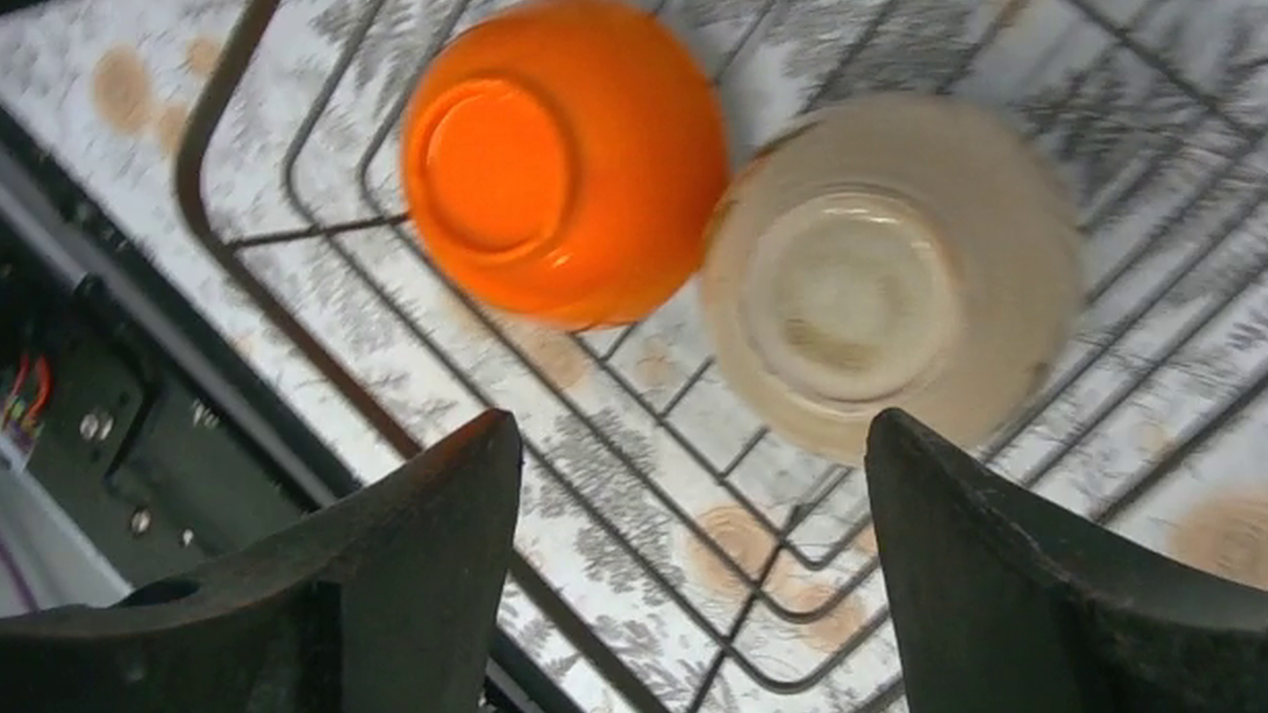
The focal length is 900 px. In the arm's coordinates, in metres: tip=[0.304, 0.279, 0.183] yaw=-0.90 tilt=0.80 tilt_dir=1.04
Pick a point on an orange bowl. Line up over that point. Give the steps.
Orange bowl: pixel (563, 134)
Going straight down, the gripper lands at: (817, 340)
Gap right in the image: about -0.076 m
Gap up in the image: about 0.055 m
Image right, in the arm's axes = (cos(yaw), sin(yaw)) = (cos(-0.90), sin(-0.90)) = (0.622, -0.783)
Image up, in the arm's axes = (-sin(yaw), cos(yaw)) = (0.783, 0.622)
Move = gap right * image right + gap up * image up = -0.076 * (0.622, -0.783) + 0.055 * (0.783, 0.622) = (-0.004, 0.094) m
New position = tip + move = (0.304, 0.279) + (-0.004, 0.094) = (0.300, 0.373) m
Length of the move = sqrt((-0.004)^2 + 0.094^2) = 0.094 m
Lined up to begin with (within 0.02 m)? 0.094 >= 0.02, so no
